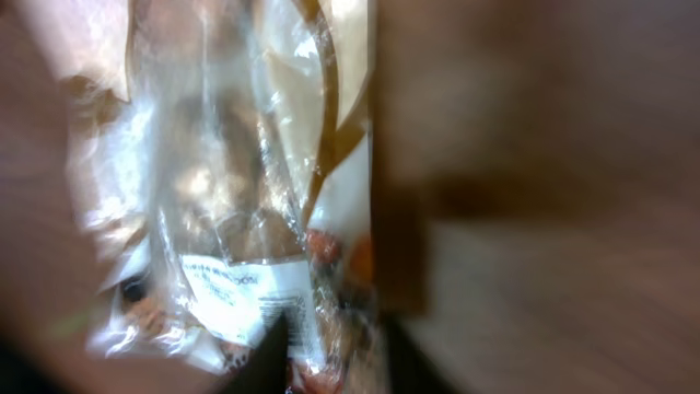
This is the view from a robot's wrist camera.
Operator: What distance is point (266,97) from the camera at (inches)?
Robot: Roughly 4.8 in.
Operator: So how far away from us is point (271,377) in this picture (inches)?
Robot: Roughly 2.5 in.
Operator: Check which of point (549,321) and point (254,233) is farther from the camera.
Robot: Point (254,233).
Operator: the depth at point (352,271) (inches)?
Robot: Roughly 5.2 in.
